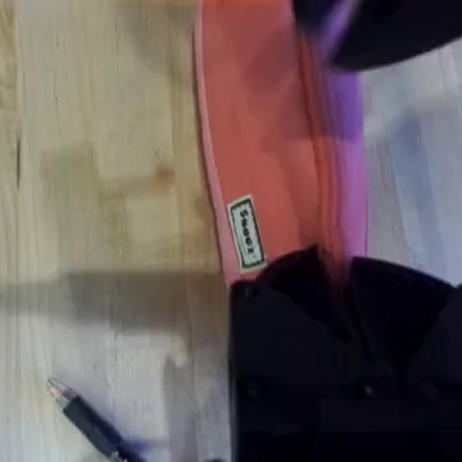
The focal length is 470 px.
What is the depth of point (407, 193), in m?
0.29
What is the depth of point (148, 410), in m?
0.25
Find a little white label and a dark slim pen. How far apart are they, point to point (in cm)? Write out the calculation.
Little white label: at (240, 207), depth ≈ 22.0 cm
Dark slim pen: at (103, 436), depth ≈ 24.0 cm
Difference across the image ≈ 13.6 cm
Depth difference = 24.0 - 22.0 = 2.0 cm
Distance = sqrt(difference across the image^2 + depth difference^2) = sqrt(13.6^2 + 2.0^2) = 13.7 cm
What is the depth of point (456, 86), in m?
0.31
